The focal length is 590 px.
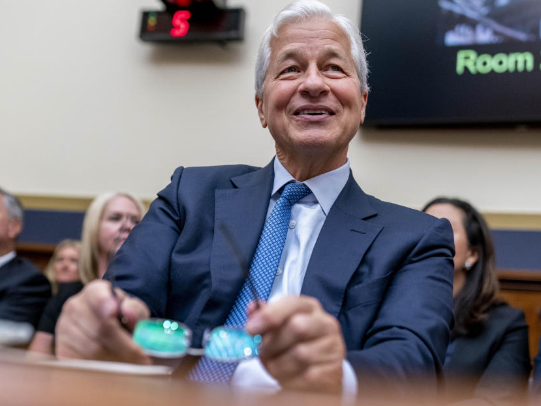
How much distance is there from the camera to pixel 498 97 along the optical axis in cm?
254

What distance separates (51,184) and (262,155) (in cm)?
117

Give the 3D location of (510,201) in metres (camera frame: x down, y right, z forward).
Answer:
(-0.01, 1.06, 2.56)

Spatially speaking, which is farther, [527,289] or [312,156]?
[527,289]

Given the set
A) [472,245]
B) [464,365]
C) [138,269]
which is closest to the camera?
[138,269]

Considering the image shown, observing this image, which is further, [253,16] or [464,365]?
[253,16]

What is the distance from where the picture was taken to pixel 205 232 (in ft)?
3.84

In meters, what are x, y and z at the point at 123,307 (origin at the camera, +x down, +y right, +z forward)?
(0.11, -0.16, 0.64)

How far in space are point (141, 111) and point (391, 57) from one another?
132 centimetres

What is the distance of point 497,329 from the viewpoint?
200 centimetres

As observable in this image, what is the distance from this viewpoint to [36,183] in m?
3.19

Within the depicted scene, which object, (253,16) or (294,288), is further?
(253,16)

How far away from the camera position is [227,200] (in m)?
1.21

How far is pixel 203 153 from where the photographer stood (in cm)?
302

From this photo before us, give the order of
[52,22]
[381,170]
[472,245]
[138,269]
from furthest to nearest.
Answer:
1. [52,22]
2. [381,170]
3. [472,245]
4. [138,269]

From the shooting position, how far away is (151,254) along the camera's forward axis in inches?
43.0

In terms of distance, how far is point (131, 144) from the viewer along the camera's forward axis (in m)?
3.11

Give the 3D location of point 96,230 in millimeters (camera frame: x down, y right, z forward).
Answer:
(122, -769, 2598)

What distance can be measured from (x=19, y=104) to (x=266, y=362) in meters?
3.06

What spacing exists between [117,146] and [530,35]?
6.81ft

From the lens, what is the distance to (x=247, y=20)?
3049 mm

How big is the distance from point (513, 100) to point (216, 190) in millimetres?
1762

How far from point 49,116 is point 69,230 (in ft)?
2.14
